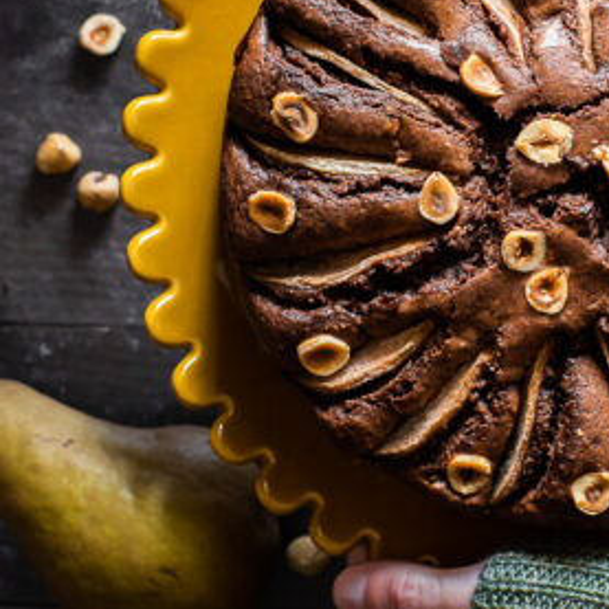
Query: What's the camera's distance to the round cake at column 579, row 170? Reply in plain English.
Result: From the viewpoint of this photo, the round cake at column 579, row 170 is 22.0 in away.
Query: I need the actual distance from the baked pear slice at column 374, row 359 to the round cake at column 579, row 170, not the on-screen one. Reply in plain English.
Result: The distance of the baked pear slice at column 374, row 359 from the round cake at column 579, row 170 is about 3.5 in.
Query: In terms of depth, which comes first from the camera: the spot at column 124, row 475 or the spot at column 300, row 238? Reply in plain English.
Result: Between the spot at column 124, row 475 and the spot at column 300, row 238, the lens is nearest to the spot at column 300, row 238.
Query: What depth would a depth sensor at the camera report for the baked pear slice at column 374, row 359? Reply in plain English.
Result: The baked pear slice at column 374, row 359 lies at roughly 22.6 in from the camera.
